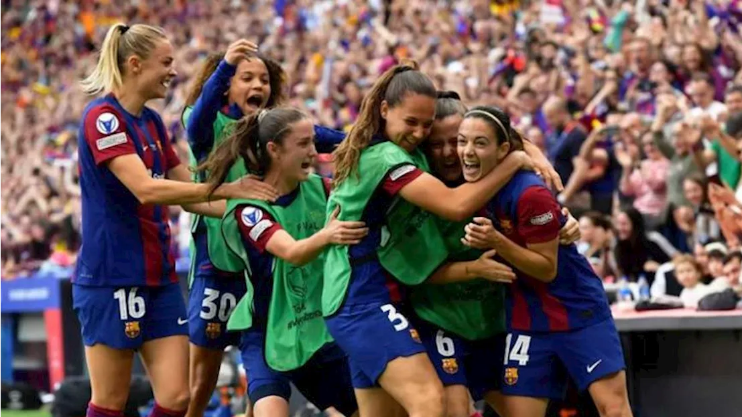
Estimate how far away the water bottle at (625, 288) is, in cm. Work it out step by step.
Endpoints: (623, 277), (624, 302)
Real span ≈ 20.5 cm
Span in the image = sqrt((624 - 623)^2 + (302 - 277)^2) = 25 px
Focal length ≈ 3260 px
Depth = focal length * real span / span in the image = 3260 * 20.5 / 25 = 2673.2 cm
